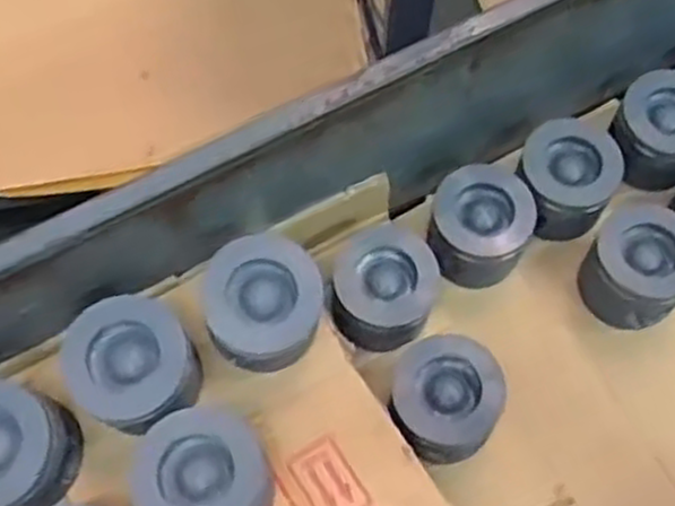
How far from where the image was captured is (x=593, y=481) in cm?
73.5

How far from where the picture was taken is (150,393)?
62.8 centimetres

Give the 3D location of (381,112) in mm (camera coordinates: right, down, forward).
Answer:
(33, -107, 656)

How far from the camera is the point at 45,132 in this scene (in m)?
1.147

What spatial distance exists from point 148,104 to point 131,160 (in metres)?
0.084

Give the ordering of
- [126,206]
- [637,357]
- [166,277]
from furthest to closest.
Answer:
[637,357], [166,277], [126,206]

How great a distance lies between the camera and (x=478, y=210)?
76.6 cm

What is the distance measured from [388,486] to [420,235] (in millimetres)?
267

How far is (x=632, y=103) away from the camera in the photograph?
0.809 metres

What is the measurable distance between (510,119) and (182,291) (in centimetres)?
34.3

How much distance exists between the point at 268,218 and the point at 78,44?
0.686 metres

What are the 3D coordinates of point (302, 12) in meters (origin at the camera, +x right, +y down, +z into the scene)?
(-0.052, -0.355, 1.276)

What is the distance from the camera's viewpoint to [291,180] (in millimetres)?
678

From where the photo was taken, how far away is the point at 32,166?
1.128 meters

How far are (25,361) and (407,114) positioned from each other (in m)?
0.365

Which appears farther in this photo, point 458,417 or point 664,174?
point 664,174

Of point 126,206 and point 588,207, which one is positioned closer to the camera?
point 126,206

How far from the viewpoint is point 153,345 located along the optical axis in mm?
626

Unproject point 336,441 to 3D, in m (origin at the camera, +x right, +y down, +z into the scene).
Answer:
(-0.001, 0.144, 0.663)

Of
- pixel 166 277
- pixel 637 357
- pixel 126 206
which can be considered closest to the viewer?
pixel 126 206

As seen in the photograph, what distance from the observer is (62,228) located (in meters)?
0.578

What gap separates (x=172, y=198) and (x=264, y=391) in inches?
6.84

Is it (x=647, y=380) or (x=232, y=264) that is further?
(x=647, y=380)
